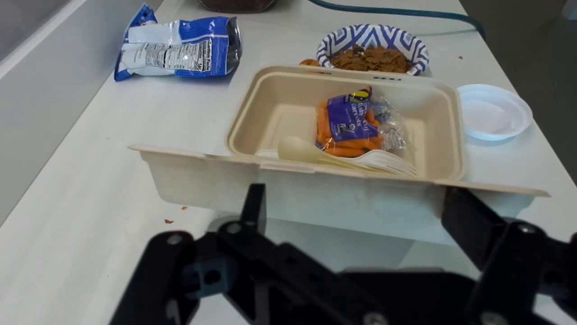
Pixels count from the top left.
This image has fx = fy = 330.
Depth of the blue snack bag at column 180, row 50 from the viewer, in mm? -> 472 mm.
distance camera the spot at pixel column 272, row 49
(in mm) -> 542 mm.
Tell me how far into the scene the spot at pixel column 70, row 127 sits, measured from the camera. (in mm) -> 424 mm.
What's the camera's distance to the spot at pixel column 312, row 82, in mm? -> 358 mm.
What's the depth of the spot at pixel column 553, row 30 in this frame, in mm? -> 2226 mm.
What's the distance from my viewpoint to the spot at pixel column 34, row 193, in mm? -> 359 mm.
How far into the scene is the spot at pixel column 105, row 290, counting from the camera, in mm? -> 287 mm.
